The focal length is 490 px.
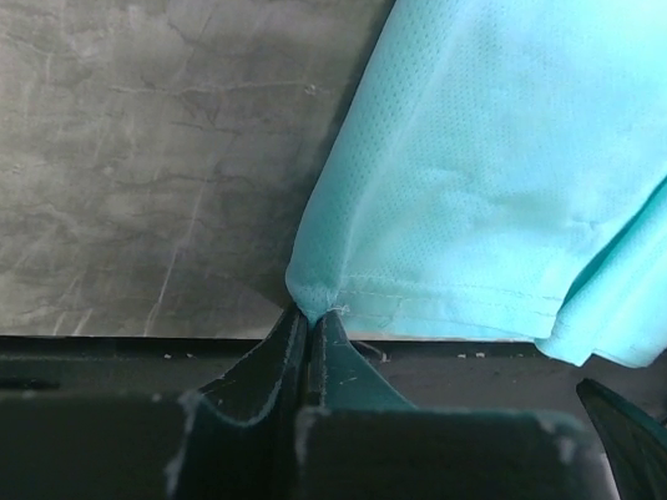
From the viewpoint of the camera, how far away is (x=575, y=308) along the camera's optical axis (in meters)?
0.190

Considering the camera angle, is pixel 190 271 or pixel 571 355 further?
pixel 571 355

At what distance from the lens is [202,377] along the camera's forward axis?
6.10 inches

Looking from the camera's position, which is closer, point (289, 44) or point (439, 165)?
point (289, 44)

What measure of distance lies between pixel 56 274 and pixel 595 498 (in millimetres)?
119

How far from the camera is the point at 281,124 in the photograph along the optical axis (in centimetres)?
11.1

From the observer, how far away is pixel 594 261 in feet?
0.593

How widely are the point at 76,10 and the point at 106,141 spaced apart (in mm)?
25

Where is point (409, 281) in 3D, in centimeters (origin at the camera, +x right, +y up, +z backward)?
(2.4, -1.0, -15.6)

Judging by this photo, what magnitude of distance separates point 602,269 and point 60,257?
0.180 m

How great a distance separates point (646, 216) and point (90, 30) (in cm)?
17.9

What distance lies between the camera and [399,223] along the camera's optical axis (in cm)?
14.0

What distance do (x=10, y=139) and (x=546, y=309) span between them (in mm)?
176

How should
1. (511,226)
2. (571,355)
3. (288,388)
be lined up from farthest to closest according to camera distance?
(571,355) > (511,226) > (288,388)

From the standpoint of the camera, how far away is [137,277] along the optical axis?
12.4 cm

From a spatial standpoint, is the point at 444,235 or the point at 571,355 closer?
the point at 444,235

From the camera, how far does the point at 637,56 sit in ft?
0.427

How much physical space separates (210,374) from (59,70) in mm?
99

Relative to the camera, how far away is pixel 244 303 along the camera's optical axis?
144 mm

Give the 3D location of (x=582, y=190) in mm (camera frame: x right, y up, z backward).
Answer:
(80, 19, -155)

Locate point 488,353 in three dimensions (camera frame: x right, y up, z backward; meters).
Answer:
(0.068, -0.045, -0.213)

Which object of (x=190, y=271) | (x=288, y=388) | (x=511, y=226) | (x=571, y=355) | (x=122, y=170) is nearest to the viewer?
(x=288, y=388)

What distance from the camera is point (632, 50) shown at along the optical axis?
12.8 cm
